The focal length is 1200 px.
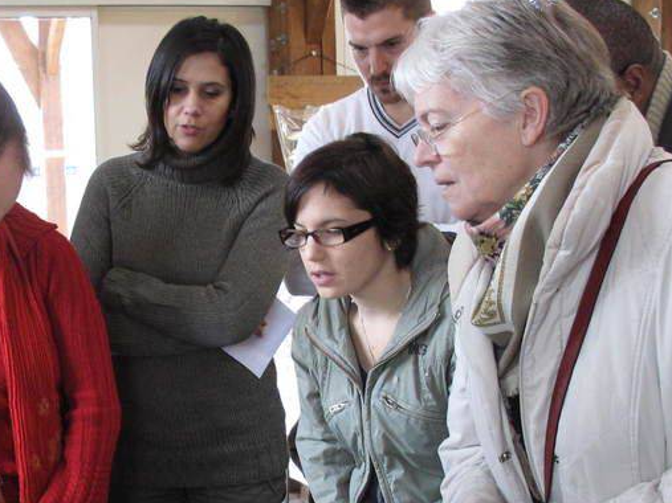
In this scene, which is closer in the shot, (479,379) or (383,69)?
(479,379)

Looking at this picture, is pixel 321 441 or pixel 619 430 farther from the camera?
pixel 321 441

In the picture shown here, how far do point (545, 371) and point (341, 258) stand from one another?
0.54 meters

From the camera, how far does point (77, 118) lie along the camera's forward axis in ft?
21.6

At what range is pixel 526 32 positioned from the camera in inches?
60.7

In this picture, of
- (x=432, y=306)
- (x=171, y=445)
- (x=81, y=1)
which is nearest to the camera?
(x=432, y=306)

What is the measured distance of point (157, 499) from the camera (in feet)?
7.46

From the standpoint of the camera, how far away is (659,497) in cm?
144

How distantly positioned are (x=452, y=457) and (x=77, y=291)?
761 millimetres

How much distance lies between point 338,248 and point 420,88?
44 centimetres

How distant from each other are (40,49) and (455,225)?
4.44 metres

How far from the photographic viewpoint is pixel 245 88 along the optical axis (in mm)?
2428

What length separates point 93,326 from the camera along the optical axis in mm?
2107

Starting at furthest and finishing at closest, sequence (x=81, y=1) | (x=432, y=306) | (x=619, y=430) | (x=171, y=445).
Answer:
(x=81, y=1) > (x=171, y=445) > (x=432, y=306) > (x=619, y=430)

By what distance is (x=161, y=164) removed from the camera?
2406 mm

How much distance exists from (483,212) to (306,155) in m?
0.61

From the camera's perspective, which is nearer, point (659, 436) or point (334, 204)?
point (659, 436)

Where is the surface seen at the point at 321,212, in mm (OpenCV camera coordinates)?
(-27, -64, 2007)

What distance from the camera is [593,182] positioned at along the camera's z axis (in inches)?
57.6

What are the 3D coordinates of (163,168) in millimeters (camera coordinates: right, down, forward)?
(-348, -167, 2399)

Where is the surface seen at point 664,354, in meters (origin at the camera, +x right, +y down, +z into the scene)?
(0.37, 0.12, 1.45)

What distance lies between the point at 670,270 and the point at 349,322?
0.71 metres

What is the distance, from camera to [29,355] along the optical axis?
6.50ft
